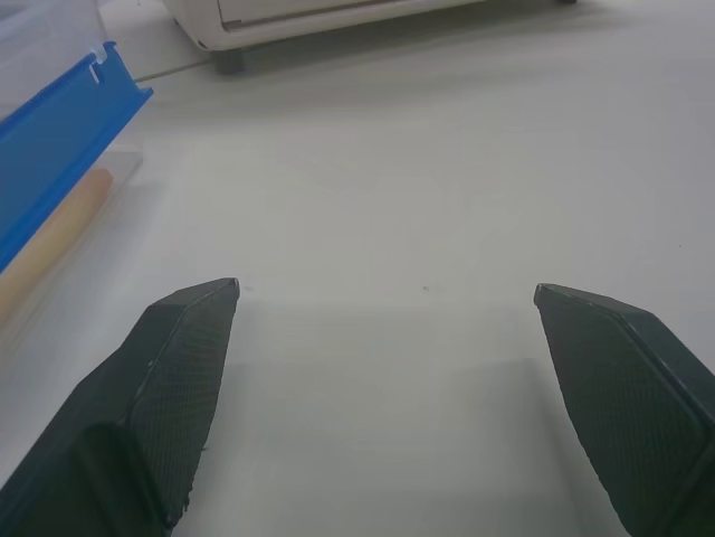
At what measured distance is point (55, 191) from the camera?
0.403 feet

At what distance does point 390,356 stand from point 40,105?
11.9 cm

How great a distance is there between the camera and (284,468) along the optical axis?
93mm

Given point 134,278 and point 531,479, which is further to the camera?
point 134,278

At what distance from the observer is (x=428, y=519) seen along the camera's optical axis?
0.086 meters

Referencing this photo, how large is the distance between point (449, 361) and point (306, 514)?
1.88 inches

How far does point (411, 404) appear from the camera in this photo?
0.103m

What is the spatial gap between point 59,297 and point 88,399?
0.092 meters

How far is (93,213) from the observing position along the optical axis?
157 millimetres

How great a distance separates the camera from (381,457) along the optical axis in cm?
9.5

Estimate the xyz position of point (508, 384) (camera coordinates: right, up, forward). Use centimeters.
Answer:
(3.6, -2.7, 10.5)

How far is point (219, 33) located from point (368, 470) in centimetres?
21.6

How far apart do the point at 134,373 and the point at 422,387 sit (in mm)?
66

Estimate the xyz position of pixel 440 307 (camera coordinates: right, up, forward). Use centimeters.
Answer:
(2.3, -1.0, 12.1)

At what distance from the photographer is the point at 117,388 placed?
2.35 inches

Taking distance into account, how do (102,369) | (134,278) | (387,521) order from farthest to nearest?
(134,278), (387,521), (102,369)

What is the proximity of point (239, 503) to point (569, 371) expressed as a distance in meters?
0.071

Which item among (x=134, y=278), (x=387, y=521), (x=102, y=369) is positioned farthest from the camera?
(x=134, y=278)

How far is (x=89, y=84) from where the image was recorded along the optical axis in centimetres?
14.2

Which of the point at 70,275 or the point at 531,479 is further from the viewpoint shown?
the point at 70,275

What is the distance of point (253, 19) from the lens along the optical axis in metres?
0.220

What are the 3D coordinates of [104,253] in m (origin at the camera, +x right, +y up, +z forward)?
(-0.084, 0.006, 0.146)

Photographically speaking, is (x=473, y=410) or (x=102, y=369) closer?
(x=102, y=369)
